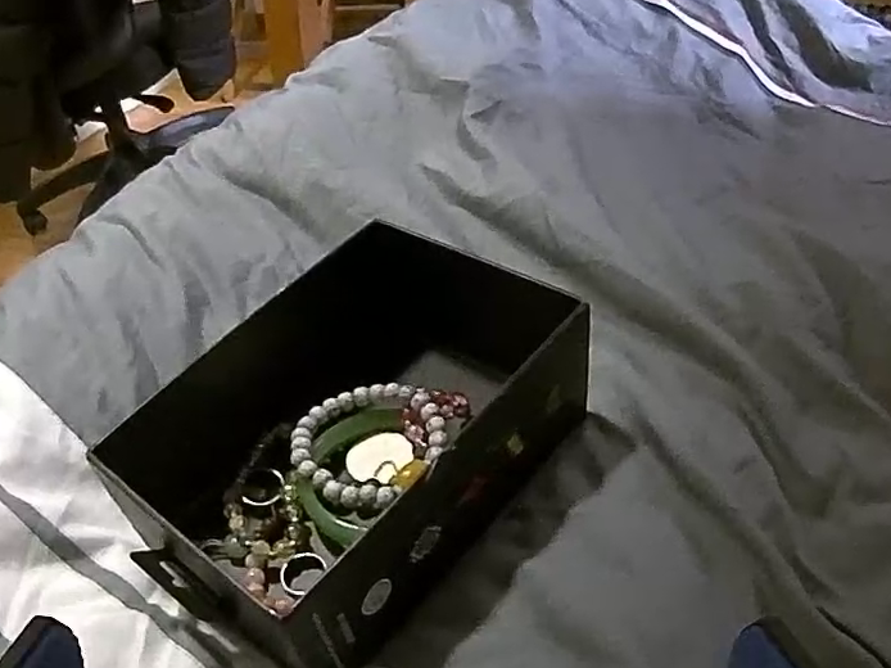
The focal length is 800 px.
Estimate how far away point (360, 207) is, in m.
0.437
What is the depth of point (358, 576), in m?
0.257
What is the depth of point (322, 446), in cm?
34.7
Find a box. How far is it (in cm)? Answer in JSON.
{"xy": [392, 307], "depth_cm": 39.0}
